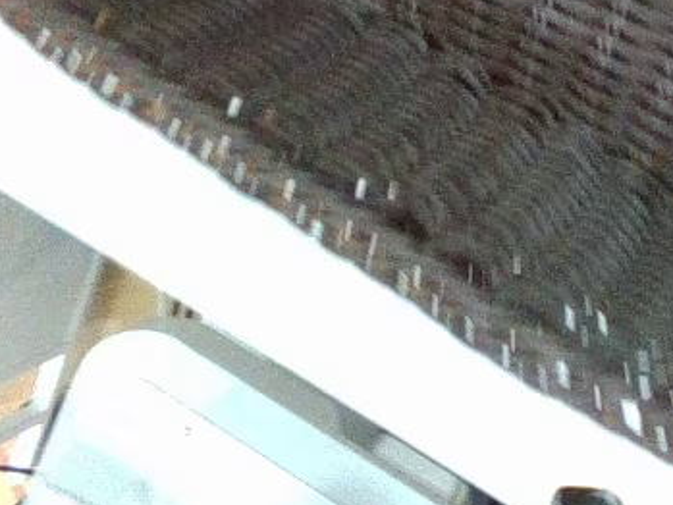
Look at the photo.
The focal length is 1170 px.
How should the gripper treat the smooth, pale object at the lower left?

Grip it gently by an edge.

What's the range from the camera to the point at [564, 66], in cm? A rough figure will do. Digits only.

41

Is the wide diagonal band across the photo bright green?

No, the band is white.

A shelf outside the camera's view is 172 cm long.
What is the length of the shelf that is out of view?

172 cm

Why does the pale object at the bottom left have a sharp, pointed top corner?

It doesn't; that corner is rounded.

